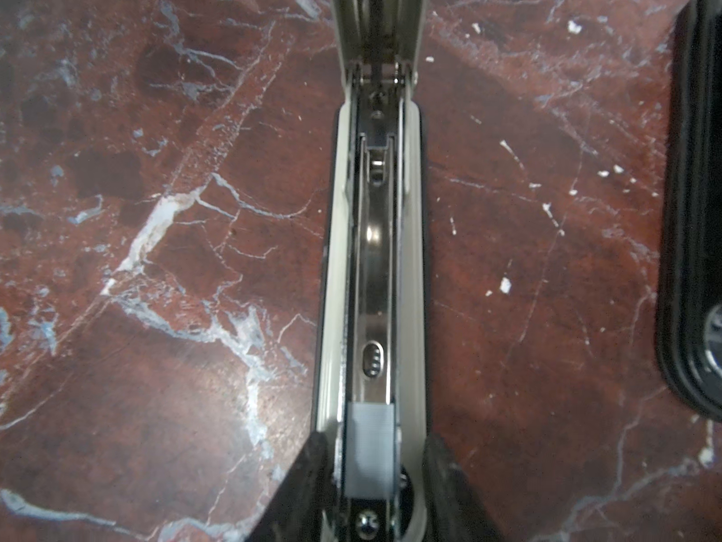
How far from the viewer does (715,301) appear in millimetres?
96

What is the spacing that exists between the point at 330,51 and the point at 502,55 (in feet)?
0.249

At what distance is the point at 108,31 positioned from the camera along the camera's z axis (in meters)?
0.152

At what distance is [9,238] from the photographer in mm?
134

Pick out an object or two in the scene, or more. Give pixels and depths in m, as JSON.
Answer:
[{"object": "black stapler", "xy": [718, 244], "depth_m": 0.100}]

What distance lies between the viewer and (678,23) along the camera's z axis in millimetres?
127

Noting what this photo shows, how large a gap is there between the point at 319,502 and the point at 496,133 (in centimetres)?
13.6

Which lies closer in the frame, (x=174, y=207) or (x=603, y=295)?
(x=603, y=295)

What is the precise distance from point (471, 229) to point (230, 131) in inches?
4.32

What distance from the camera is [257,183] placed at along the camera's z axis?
0.424 feet

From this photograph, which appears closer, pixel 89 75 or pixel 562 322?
pixel 562 322

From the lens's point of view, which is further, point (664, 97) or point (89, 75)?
point (89, 75)

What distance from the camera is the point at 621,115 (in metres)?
0.122

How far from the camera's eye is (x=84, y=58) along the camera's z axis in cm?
15.0

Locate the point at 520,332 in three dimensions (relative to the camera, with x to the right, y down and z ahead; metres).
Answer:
(0.058, 0.021, 0.109)

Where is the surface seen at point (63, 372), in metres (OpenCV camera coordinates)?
(-0.113, 0.036, 0.120)

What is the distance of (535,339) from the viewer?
10.8 centimetres

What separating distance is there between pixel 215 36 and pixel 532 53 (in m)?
0.144
